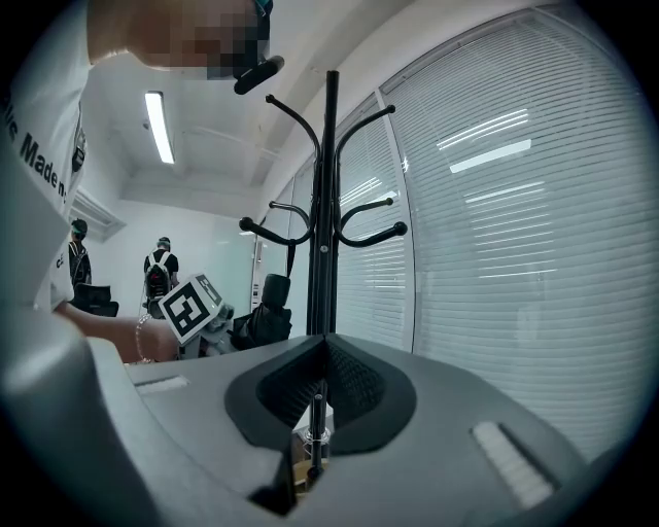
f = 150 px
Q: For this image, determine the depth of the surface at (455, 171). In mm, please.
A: 402 millimeters.
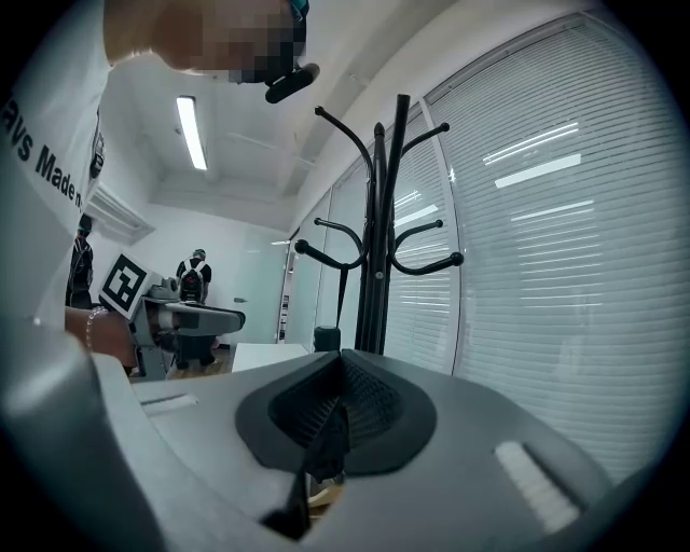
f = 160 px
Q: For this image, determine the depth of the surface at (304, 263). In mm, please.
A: 2093 millimeters.
